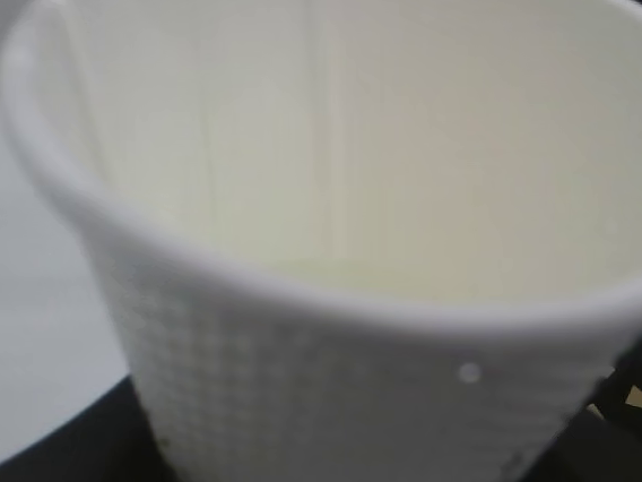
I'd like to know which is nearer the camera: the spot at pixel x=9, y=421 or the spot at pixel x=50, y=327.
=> spot at pixel x=9, y=421
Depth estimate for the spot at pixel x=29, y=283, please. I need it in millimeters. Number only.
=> 396
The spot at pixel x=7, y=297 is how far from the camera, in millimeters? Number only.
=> 384
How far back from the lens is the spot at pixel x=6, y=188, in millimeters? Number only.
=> 481
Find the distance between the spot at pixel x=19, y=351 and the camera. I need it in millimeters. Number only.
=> 350
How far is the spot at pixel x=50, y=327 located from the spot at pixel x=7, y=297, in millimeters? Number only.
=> 46
